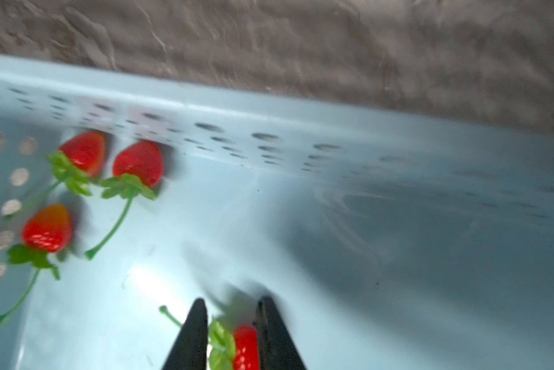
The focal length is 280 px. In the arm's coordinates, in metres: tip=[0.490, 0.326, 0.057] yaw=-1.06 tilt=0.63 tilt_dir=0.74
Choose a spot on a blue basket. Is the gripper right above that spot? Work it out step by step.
Blue basket: pixel (447, 250)
Where the gripper would land: (252, 284)
Gap right in the image: about 0.085 m
Gap up in the image: about 0.018 m
Image right, in the arm's axes = (cos(yaw), sin(yaw)) = (cos(-1.06), sin(-1.06)) = (0.489, -0.872)
Image up, in the arm's axes = (-sin(yaw), cos(yaw)) = (0.872, 0.489)
Move = gap right * image right + gap up * image up = 0.085 * (0.489, -0.872) + 0.018 * (0.872, 0.489) = (0.057, -0.065) m
New position = tip + move = (0.490, 0.326) + (0.057, -0.065) = (0.547, 0.261) m
Distance to move = sqrt(0.057^2 + (-0.065)^2) = 0.086 m
Lined up (within 0.02 m)? 0.086 >= 0.02, so no
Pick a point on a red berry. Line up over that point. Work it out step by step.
Red berry: pixel (245, 362)
Where the gripper would land: (252, 284)
Gap right in the image: about -0.002 m
Gap up in the image: about -0.029 m
Image right, in the arm's axes = (cos(yaw), sin(yaw)) = (cos(-1.06), sin(-1.06)) = (0.489, -0.872)
Image up, in the arm's axes = (-sin(yaw), cos(yaw)) = (0.872, 0.489)
Move = gap right * image right + gap up * image up = -0.002 * (0.489, -0.872) + (-0.029) * (0.872, 0.489) = (-0.026, -0.012) m
New position = tip + move = (0.490, 0.326) + (-0.026, -0.012) = (0.464, 0.314) m
Distance to move = sqrt((-0.026)^2 + (-0.012)^2) = 0.029 m
Lined up already (within 0.02 m)? 0.029 >= 0.02, so no
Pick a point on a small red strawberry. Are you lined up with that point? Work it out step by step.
Small red strawberry: pixel (77, 162)
Where the gripper would land: (252, 284)
Gap right in the image: about -0.083 m
Gap up in the image: about 0.052 m
Image right, in the arm's axes = (cos(yaw), sin(yaw)) = (cos(-1.06), sin(-1.06)) = (0.489, -0.872)
Image up, in the arm's axes = (-sin(yaw), cos(yaw)) = (0.872, 0.489)
Move = gap right * image right + gap up * image up = -0.083 * (0.489, -0.872) + 0.052 * (0.872, 0.489) = (0.005, 0.098) m
New position = tip + move = (0.490, 0.326) + (0.005, 0.098) = (0.495, 0.424) m
Distance to move = sqrt(0.005^2 + 0.098^2) = 0.098 m
Lined up (within 0.02 m)? 0.098 >= 0.02, so no
